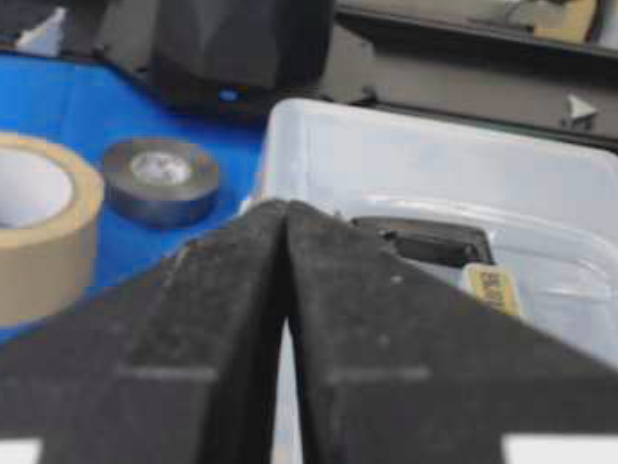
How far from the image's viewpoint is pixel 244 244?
0.13 metres

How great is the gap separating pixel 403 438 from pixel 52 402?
2.5 centimetres

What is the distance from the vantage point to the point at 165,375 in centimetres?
9.0

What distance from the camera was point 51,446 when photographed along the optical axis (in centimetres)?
8.0

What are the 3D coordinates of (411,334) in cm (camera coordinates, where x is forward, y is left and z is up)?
(10.0, -0.9, -0.9)

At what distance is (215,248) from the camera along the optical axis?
0.428 feet

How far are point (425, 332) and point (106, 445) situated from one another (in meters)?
0.03

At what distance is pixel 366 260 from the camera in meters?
0.12

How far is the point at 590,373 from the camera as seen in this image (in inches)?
3.52

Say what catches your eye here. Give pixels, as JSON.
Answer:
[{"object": "small grey tape roll", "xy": [160, 180]}]

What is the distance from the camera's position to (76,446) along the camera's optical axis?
0.08 meters

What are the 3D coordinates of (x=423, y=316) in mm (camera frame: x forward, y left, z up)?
(105, -10, -8)

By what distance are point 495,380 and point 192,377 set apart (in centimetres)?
2.3

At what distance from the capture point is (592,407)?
0.276ft
